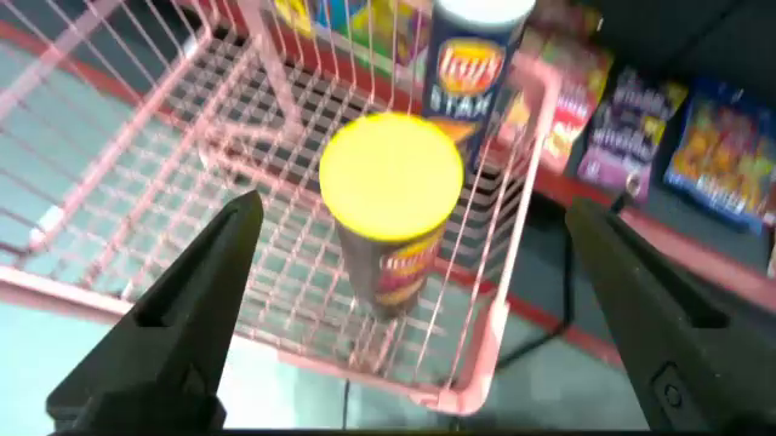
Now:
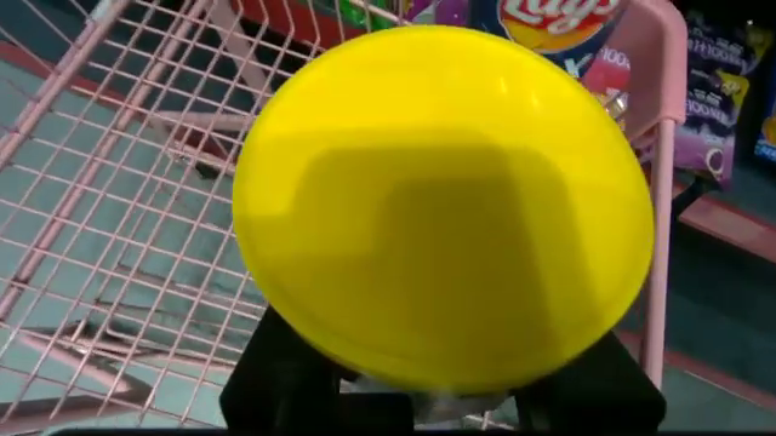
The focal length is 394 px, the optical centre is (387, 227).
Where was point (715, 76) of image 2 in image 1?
[641, 119]
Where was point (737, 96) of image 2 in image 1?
[656, 135]
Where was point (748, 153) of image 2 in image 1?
[660, 178]
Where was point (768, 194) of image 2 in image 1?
[675, 210]
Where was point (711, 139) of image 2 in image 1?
[631, 167]
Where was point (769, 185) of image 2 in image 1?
[676, 204]
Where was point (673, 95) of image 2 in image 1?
[546, 125]
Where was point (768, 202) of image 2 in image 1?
[674, 217]
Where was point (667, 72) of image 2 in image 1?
[545, 111]
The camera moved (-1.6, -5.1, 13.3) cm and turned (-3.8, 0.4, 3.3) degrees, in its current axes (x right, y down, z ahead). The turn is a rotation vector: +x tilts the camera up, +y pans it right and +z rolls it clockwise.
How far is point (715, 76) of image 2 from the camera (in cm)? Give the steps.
Same point in image 1: (641, 119)
Lens distortion: small
With the camera's turn undone = (641, 119) rotated by (3.8, -0.4, -3.3) degrees = (635, 76)
Shift in x = 635 - 715 = -80 px
Pixels from centre = 635 - 387 = 248 px
Depth = (focal length × move right - pixels from centre × move ahead) / shift = (394 × (-1.6) - 248 × 13.3) / (-80) = (-630.4 - 3298.4) / (-80) = -3928.8 / (-80) = 49.1 cm
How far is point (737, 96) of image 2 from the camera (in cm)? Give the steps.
Same point in image 1: (656, 135)
Lens distortion: small
With the camera's turn undone = (656, 135) rotated by (3.8, -0.4, -3.3) degrees = (651, 92)
Shift in x = 651 - 737 = -86 px
Pixels from centre = 651 - 387 = 264 px
Depth = (focal length × move right - pixels from centre × move ahead) / shift = (394 × (-1.6) - 264 × 13.3) / (-86) = (-630.4 - 3511.2) / (-86) = -4141.6 / (-86) = 48.2 cm
